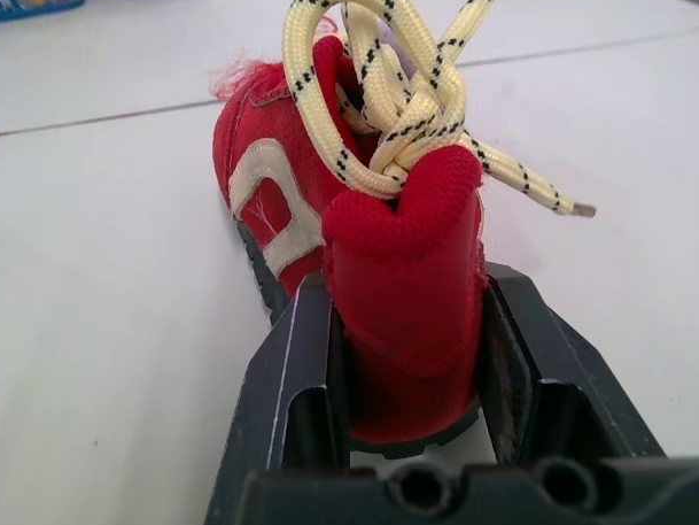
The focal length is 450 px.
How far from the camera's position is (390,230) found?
61mm

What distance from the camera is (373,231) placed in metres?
0.061

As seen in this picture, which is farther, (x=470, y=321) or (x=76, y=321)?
(x=76, y=321)

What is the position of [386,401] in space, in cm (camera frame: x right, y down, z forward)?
(0.6, 2.3, 7.4)

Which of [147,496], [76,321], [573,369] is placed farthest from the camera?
[76,321]

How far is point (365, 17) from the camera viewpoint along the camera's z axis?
7.1 cm

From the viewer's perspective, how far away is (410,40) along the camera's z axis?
0.068m

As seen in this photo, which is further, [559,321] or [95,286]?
[95,286]

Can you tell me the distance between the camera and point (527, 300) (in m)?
0.072

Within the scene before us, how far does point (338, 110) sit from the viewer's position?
0.253 feet

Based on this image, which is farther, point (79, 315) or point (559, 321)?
point (79, 315)

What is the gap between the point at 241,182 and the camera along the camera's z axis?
5.03 inches

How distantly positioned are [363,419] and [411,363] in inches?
0.64

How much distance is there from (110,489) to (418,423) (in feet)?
0.232

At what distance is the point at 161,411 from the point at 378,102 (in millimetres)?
89

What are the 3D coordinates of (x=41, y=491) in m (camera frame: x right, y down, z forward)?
(-0.068, 0.050, 0.098)

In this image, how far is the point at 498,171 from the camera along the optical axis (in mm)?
93

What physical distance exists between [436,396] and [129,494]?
0.235 feet

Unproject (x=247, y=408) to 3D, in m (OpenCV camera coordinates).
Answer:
(-0.014, 0.020, 0.061)

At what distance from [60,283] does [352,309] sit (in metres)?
0.123

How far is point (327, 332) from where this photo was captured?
69 millimetres

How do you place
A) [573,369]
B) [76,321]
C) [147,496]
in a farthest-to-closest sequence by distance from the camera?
[76,321] → [147,496] → [573,369]
